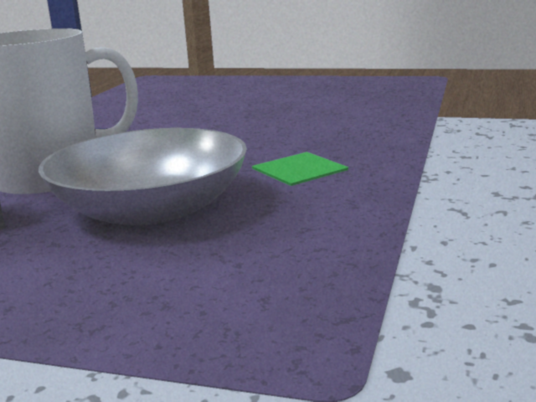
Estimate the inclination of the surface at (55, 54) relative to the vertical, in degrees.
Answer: 0 deg
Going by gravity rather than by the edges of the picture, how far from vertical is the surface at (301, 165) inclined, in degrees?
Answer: 90 deg
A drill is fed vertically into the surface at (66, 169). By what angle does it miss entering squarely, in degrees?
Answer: 60 deg
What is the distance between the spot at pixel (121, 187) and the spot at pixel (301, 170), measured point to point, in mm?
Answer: 146 millimeters
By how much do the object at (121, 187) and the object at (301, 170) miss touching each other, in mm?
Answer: 45 millimeters
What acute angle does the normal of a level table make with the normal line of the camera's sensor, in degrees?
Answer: 69 deg
